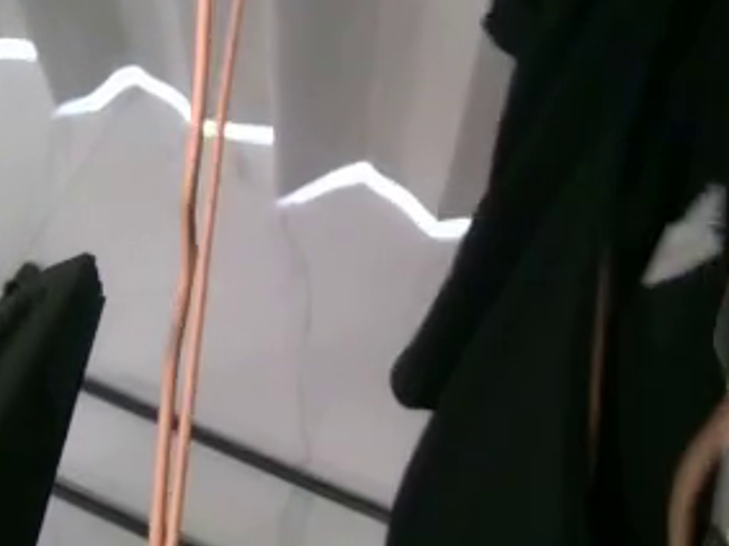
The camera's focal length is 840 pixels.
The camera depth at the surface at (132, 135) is 135cm.
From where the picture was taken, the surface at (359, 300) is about 126cm away.
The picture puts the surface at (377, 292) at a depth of 127cm.
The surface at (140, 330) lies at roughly 121cm from the camera.
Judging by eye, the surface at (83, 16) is 133cm from the camera.
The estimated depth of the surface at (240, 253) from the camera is 128cm.
